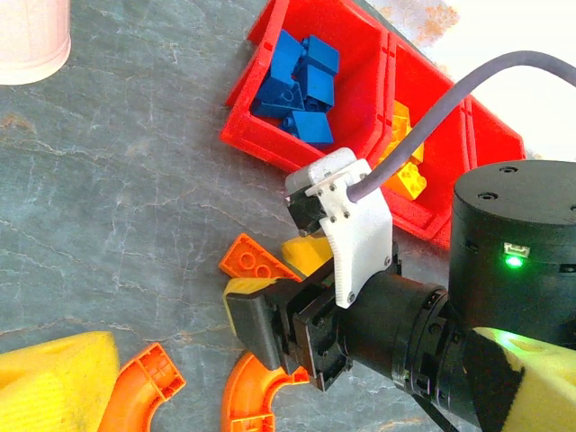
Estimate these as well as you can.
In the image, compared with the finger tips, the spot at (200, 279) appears higher.
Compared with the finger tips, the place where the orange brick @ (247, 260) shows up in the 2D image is higher.
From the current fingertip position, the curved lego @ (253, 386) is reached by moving 24 mm to the left, 141 mm down and 100 mm forward.
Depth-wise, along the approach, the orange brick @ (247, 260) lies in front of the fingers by 159 mm.
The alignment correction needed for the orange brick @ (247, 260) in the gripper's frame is 31 mm to the left and 75 mm down.
